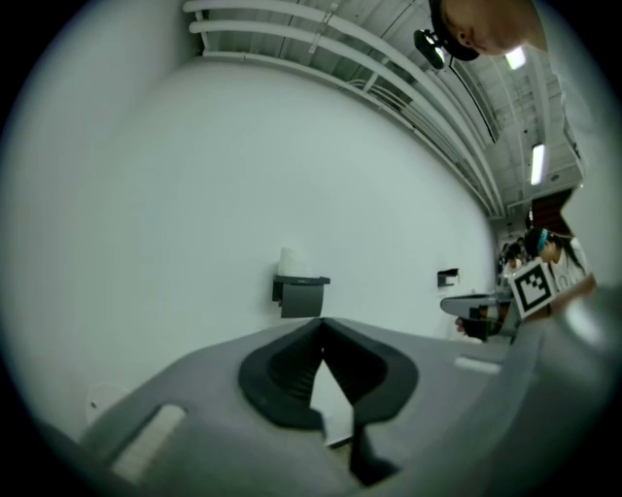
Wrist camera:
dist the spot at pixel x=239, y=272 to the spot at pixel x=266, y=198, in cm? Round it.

32

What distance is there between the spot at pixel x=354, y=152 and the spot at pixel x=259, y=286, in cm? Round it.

93

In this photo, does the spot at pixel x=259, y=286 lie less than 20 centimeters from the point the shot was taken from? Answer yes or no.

No.

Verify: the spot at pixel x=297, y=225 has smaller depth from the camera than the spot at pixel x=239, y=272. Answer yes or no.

No.

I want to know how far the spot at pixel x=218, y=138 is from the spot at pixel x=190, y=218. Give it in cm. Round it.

42

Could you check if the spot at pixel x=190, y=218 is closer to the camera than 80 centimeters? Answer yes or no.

Yes.

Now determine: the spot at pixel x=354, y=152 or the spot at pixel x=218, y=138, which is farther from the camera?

spot at pixel x=354, y=152

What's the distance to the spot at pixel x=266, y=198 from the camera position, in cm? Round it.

58

